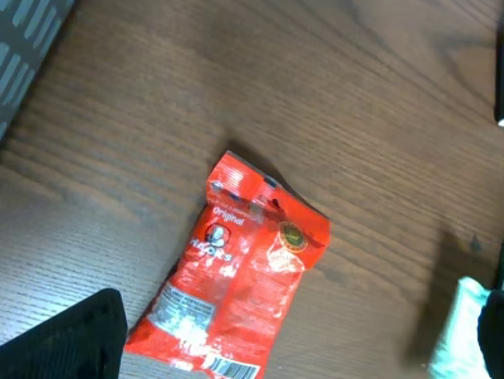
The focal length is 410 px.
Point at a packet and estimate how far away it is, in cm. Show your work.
Position in the image: (209, 326)
Endpoints: (184, 254), (287, 306)
Size in the image = sqrt((287 - 184)^2 + (306 - 254)^2) = 115 px
Real size ≈ 8.9 cm
Distance = focal length * real size / size in the image = 410 * 8.9 / 115 = 31.7 cm
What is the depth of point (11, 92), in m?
0.23
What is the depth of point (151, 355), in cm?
29.8
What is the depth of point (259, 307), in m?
0.31
